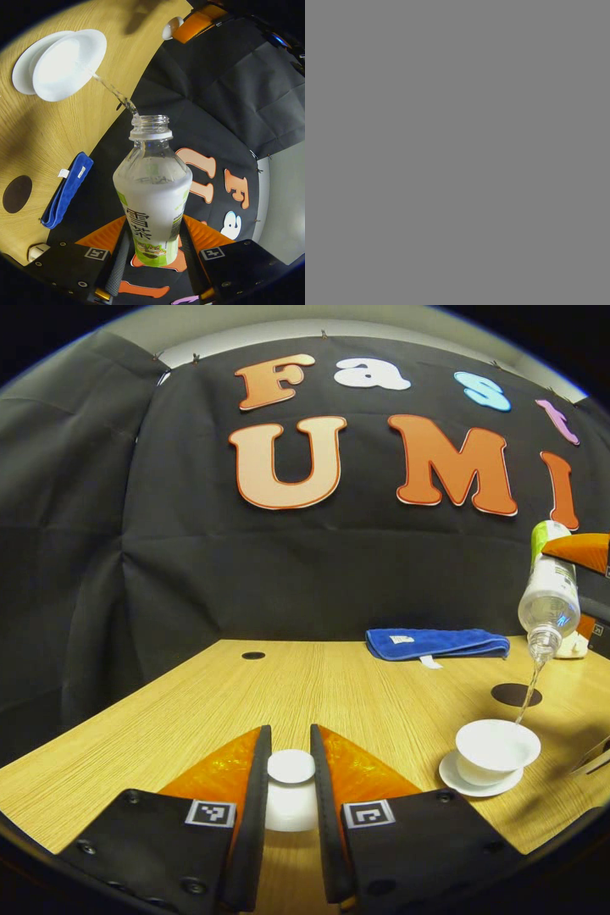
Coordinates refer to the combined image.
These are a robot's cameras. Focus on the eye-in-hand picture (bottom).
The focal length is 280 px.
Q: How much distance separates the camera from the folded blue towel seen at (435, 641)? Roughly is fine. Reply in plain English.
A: The folded blue towel seen at (435, 641) sits 59cm from the camera.
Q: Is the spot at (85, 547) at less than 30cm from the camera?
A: nope
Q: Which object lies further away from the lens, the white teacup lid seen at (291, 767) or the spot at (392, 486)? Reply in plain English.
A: Of the white teacup lid seen at (291, 767) and the spot at (392, 486), the one farther from the camera is the spot at (392, 486).
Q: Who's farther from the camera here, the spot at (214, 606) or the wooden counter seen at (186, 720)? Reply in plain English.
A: In this photo, of the spot at (214, 606) and the wooden counter seen at (186, 720), the more distant one is the spot at (214, 606).
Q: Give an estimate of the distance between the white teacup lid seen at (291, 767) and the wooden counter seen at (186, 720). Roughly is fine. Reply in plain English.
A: The white teacup lid seen at (291, 767) and the wooden counter seen at (186, 720) are 27cm apart.
